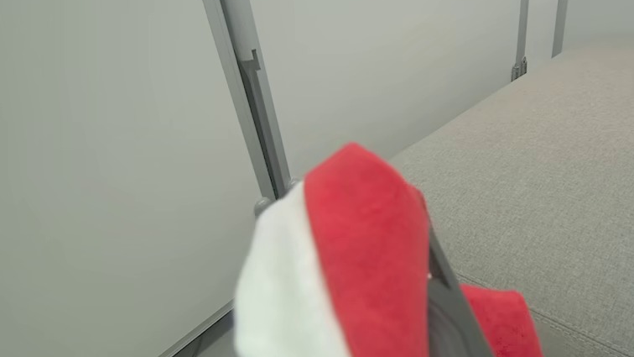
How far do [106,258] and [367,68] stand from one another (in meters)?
0.607

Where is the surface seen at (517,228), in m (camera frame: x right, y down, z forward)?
(0.218, 0.054, 0.414)

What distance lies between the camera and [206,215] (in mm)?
743

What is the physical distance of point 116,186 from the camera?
63.6 cm

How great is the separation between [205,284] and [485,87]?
104.0cm

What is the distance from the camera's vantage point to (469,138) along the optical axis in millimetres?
614

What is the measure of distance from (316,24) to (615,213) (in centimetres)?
60.7

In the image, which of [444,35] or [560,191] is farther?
[444,35]

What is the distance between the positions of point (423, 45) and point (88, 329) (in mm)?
898

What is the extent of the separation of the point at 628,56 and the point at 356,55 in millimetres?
602

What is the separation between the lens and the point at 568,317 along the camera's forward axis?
12.91 inches

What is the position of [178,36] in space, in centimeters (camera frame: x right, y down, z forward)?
(-19.4, -20.3, 64.3)

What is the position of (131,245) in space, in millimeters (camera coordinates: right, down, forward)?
(-272, 102, 669)

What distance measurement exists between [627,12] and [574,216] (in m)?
1.113

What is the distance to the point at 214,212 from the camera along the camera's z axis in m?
0.753

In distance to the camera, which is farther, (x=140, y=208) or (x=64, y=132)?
(x=140, y=208)

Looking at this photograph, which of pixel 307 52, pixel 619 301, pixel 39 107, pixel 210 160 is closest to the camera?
pixel 619 301

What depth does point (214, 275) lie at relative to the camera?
78.5cm

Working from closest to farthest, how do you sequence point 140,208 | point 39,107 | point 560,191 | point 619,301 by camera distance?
point 619,301 → point 560,191 → point 39,107 → point 140,208

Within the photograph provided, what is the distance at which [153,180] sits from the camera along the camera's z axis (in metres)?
0.669

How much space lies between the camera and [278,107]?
0.788 meters

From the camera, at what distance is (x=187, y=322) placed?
772 mm

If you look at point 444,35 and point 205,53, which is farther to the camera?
point 444,35
